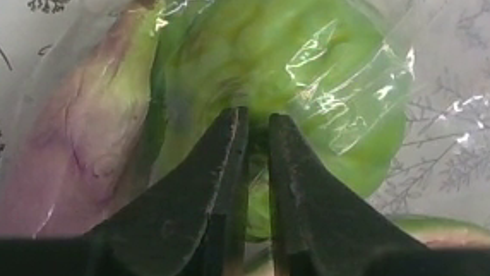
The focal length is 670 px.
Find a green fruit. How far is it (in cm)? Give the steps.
Pixel: (269, 36)
Edges: (153, 78), (404, 118)
Size in the image = √((404 - 153)² + (118 - 78)²) = 254 px
Real size ≈ 6.0 cm
Distance = focal length · real size / size in the image = 670 · 6.0 / 254 = 15.8 cm
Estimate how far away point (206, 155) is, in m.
0.115
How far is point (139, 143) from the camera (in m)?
0.156
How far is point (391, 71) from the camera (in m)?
0.159
